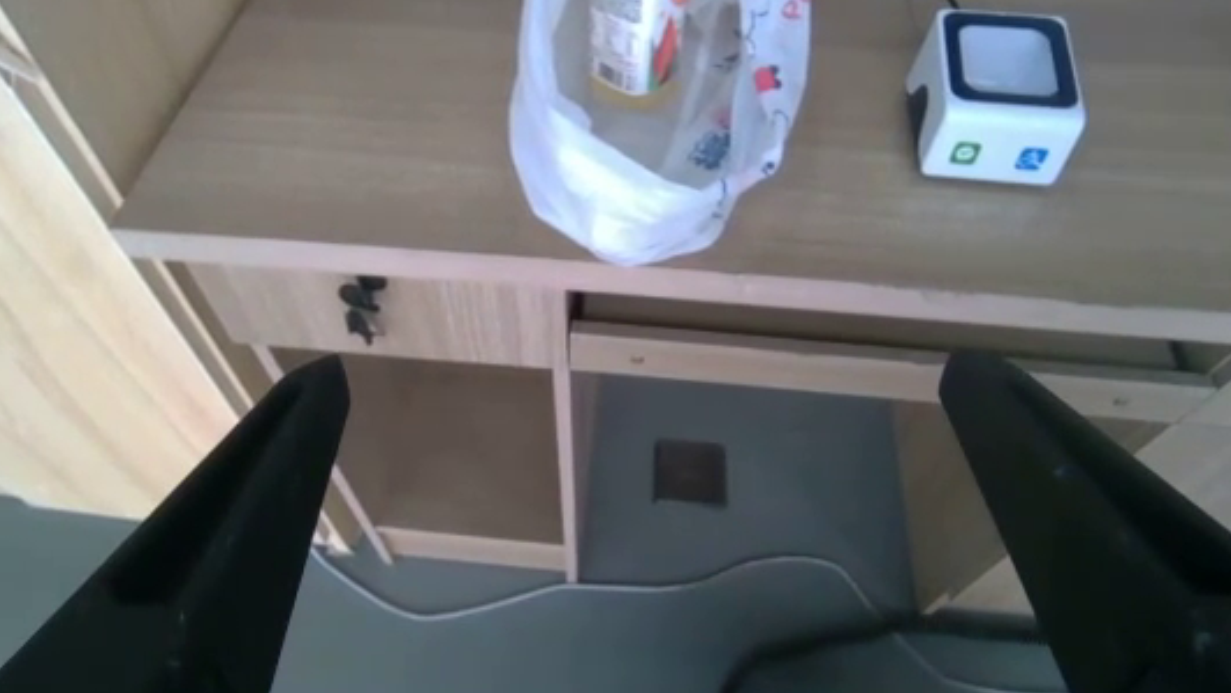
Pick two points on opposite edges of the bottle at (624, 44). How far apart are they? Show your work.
True size ≈ 6.7 cm
Edge pixels: (592, 44), (680, 44)
Size in the image = 680 - 592 = 88 px
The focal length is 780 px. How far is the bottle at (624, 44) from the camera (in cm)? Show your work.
Depth = focal length × true size / size in the image = 780 × 6.7 / 88 = 59.4 cm
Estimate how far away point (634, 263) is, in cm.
50.6
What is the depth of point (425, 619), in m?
1.129
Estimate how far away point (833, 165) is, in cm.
57.8
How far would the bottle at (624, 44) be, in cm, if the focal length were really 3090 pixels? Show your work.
Depth = focal length × true size / size in the image = 3090 × 6.7 / 88 = 235.3 cm
